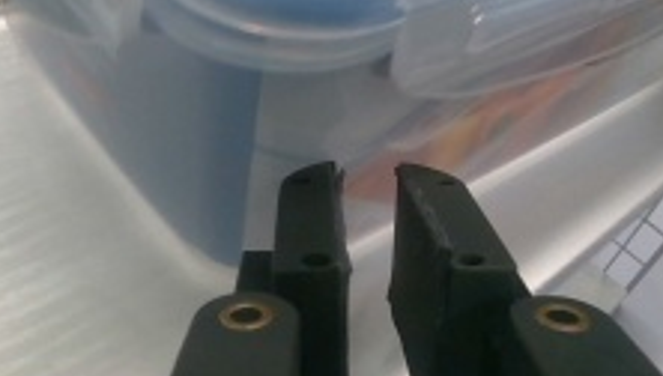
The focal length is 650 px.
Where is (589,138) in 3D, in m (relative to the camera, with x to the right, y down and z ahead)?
(0.078, -0.015, 0.199)

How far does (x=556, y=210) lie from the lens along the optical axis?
16.8 centimetres

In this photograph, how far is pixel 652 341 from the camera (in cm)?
39.6

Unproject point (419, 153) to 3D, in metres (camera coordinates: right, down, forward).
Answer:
(0.019, -0.007, 0.145)

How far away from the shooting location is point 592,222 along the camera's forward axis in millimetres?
167

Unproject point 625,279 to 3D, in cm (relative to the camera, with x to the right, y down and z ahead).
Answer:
(19.4, 6.1, 42.7)

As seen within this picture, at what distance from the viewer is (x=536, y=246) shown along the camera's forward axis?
154mm

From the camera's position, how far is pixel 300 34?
0.09m

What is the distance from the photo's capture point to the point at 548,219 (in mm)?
165

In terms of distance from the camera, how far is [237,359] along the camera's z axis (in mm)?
65

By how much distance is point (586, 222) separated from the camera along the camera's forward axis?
0.17 m

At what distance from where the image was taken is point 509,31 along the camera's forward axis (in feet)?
0.38
